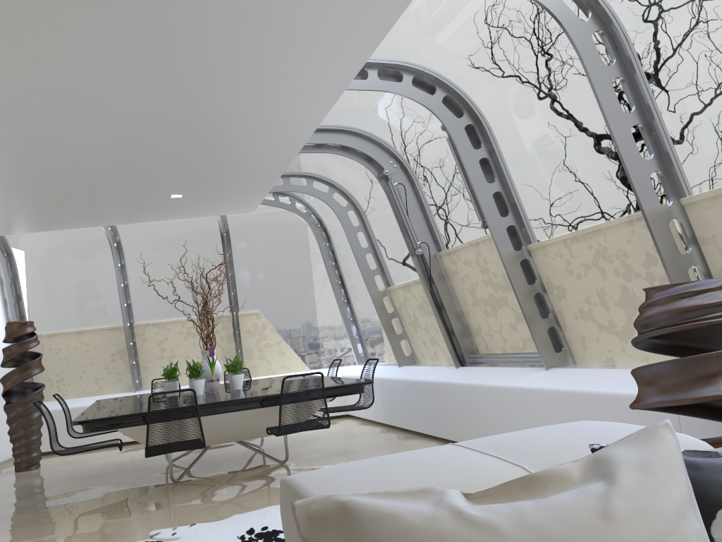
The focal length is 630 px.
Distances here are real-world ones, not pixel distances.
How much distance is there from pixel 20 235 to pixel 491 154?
22.6 feet

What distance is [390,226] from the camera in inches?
291

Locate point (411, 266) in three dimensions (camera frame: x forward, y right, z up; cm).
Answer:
(727, 59, 5)

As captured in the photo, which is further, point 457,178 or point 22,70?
point 457,178

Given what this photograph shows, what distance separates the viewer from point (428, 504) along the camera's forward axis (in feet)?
2.95

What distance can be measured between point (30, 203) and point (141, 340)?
333 cm

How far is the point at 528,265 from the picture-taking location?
5.19 metres

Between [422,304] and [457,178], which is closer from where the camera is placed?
[457,178]

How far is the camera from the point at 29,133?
15.1ft

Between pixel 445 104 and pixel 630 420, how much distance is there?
2.80 meters

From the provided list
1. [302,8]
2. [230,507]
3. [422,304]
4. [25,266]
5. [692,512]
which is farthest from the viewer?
[25,266]

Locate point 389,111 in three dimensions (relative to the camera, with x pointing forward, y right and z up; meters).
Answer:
(5.78, 0.26, 1.47)

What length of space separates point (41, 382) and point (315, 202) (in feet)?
16.0

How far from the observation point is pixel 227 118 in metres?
4.74

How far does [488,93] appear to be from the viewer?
15.9 ft

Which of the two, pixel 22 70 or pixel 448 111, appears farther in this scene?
pixel 448 111

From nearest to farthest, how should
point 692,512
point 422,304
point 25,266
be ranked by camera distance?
point 692,512 < point 422,304 < point 25,266

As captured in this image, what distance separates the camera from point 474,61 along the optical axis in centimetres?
466

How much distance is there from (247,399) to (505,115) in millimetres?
3078

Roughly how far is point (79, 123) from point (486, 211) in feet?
10.3

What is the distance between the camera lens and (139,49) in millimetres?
3552

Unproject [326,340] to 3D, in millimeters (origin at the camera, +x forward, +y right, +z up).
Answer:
(9738, -533, -1082)

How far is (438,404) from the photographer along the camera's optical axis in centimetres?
633
